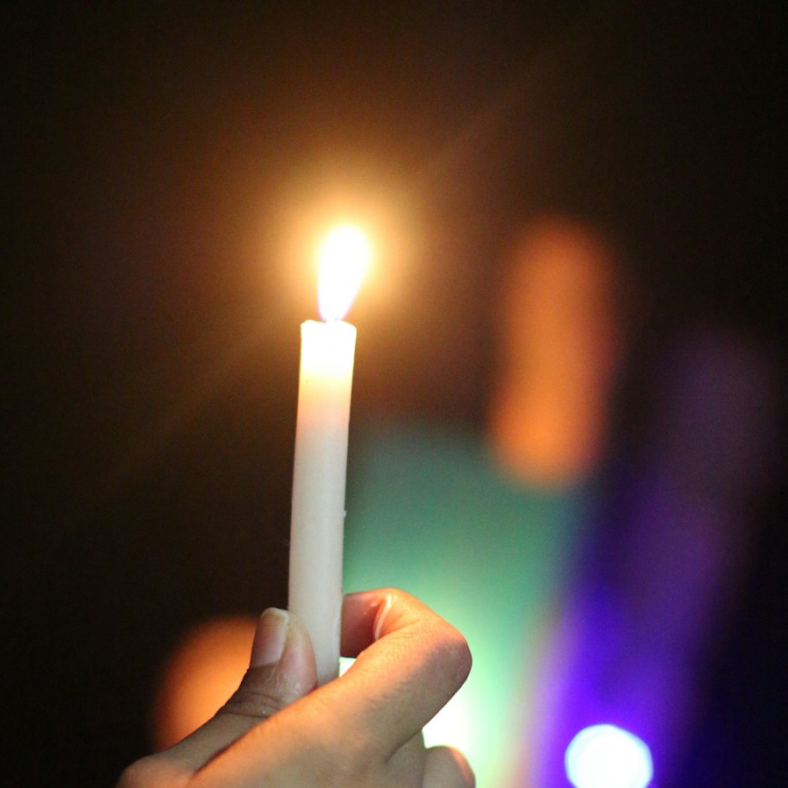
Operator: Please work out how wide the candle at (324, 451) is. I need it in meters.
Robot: It's about 0.012 meters across.
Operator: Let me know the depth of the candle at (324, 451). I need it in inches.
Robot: That's 9.3 inches.
